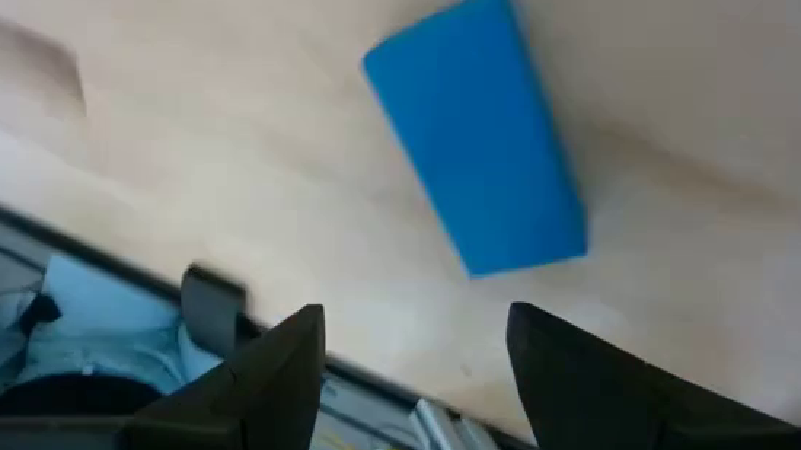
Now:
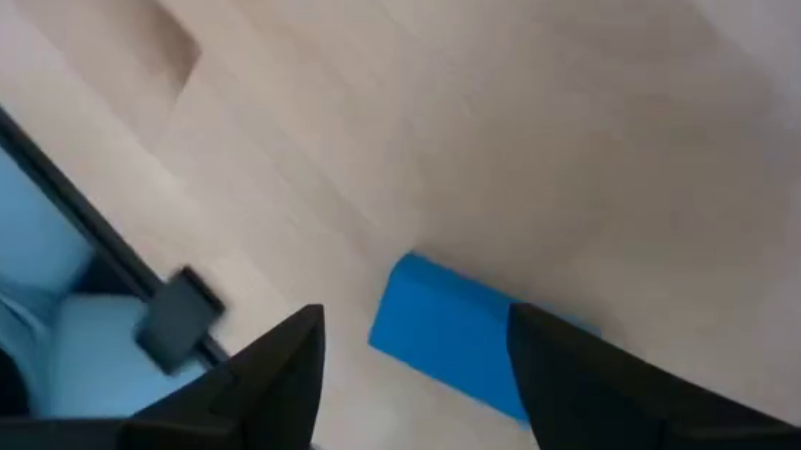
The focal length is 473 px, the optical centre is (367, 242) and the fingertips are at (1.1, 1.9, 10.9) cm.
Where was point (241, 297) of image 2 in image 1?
[249, 273]
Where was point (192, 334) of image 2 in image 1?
[229, 323]
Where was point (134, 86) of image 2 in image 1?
[51, 120]
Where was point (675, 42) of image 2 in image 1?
out of view
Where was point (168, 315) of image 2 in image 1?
[199, 314]
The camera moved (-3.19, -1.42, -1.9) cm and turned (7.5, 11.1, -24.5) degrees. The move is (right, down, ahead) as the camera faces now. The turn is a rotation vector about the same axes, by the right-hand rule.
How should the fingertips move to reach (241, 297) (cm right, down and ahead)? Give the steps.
Same point in image 1: (249, 273)
Lens distortion: small
With the camera's turn undone = (249, 273) rotated by (-7.5, -11.1, 24.5) degrees = (130, 262)
Disparity in x = 130 - 241 = -111 px
Pixels from centre = 130 - 367 = -237 px
Depth = (focal length × move right - pixels from centre × move ahead) / disparity = (473 × (-3.19) - (-237) × (-1.9)) / (-111) = (-1508.87 - 450.3) / (-111) = -1959.17 / (-111) = 17.7 cm
Right of the camera = (x - centre x) × depth / focal length = (241 - 367) × 17.7 / 473 = -4.7 cm
Down from the camera = (y - centre y) × depth / focal length = (297 - 242) × 17.7 / 473 = 2.1 cm
Offset = (right, down, depth) - fingertips = (-4.7, 2.1, 17.7) - (1.1, 1.9, 10.9) = (-5.8, 0.2, 6.8) cm
Between the fingers? no
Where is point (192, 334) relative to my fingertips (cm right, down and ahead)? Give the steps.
Same point in image 1: (229, 323)
Lens distortion: small
With the camera's turn undone = (229, 323) rotated by (-7.5, -11.1, 24.5) degrees = (82, 303)
Disparity in x = 82 - 192 = -110 px
Pixels from centre = 82 - 367 = -285 px
Depth = (focal length × move right - pixels from centre × move ahead) / disparity = (473 × (-3.19) - (-285) × (-1.9)) / (-110) = (-1508.87 - 541.5) / (-110) = -2050.37 / (-110) = 18.6 cm
Right of the camera = (x - centre x) × depth / focal length = (192 - 367) × 18.6 / 473 = -6.9 cm
Down from the camera = (y - centre y) × depth / focal length = (334 - 242) × 18.6 / 473 = 3.6 cm
Offset = (right, down, depth) - fingertips = (-6.9, 3.6, 18.6) - (1.1, 1.9, 10.9) = (-8.0, 1.7, 7.7) cm
Between the fingers? no
